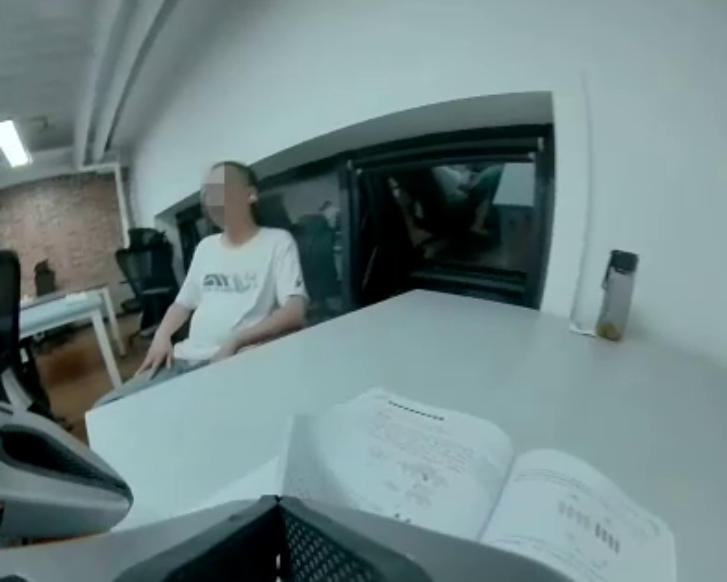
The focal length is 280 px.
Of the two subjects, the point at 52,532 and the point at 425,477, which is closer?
the point at 52,532

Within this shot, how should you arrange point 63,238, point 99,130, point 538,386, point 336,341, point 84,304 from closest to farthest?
point 538,386
point 336,341
point 84,304
point 99,130
point 63,238

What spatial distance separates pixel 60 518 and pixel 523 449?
1.227 feet

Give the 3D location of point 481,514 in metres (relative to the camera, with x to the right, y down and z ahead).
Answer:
(0.097, 0.152, 0.166)

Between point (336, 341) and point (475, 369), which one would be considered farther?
point (336, 341)

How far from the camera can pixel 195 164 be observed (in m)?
1.840

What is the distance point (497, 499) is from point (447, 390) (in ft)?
0.619

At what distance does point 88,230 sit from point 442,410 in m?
4.477

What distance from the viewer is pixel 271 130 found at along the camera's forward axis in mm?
1321

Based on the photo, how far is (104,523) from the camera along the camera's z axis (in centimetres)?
7.2

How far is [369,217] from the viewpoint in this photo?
1.593 metres

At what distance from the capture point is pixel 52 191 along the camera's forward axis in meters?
2.259

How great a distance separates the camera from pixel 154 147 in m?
2.281

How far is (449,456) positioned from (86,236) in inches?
177.22

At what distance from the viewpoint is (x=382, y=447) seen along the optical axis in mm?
231

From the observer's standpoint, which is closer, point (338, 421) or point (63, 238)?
point (338, 421)

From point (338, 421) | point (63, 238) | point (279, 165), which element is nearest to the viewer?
point (338, 421)

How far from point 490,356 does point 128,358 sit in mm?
2836

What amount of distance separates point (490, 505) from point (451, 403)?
0.163 m

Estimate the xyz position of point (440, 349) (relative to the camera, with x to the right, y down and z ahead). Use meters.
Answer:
(0.140, 0.100, 0.509)

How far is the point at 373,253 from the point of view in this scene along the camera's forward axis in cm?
166.7

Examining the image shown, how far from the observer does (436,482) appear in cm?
18.5

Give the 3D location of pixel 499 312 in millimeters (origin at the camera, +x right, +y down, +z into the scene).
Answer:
(370, 46, 774)
